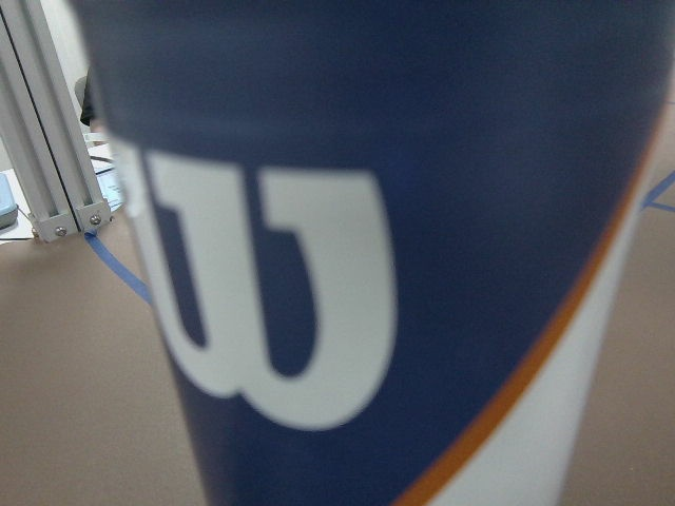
### Between point <656, 348> and point <2, 58>, what's closest to the camera?
A. point <2, 58>
B. point <656, 348>
B

### Check which of point <168, 450> and point <47, 50> is farther from the camera.
A. point <168, 450>
B. point <47, 50>
B

### At what distance from the camera does point <68, 251> appear?
A. 148 cm
B. 25 cm
C. 45 cm
D. 82 cm
C

### what depth is point <119, 298> at
A. 38 cm
B. 26 cm
A

### what depth is point <25, 314> at
A. 17 cm
B. 37 cm
C. 25 cm
B

### Estimate the real-world distance between point <168, 450> and point <68, 251>.
A. 28 cm
B. 65 cm
C. 43 cm
D. 100 cm
A

